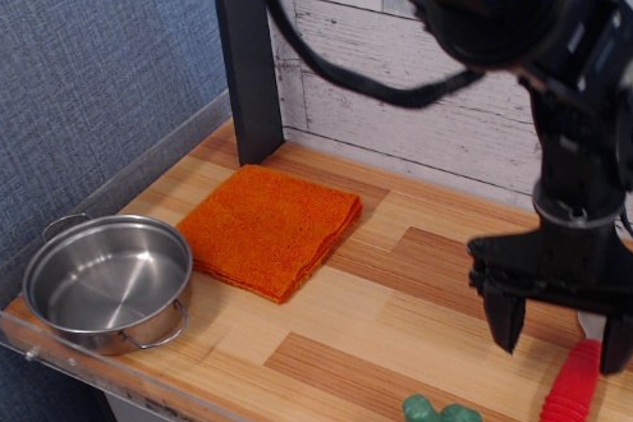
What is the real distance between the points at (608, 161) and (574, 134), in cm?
1.7
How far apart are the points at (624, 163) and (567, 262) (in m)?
0.066
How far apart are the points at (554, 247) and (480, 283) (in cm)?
5.7
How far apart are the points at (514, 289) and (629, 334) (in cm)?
6.0
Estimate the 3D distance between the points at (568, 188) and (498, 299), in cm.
8.2
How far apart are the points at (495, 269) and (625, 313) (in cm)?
6.7
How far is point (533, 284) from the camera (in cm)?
39.3
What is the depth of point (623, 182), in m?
0.315
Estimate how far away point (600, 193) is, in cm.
32.3
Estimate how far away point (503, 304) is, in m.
0.394
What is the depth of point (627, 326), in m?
0.372
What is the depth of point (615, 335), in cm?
38.0
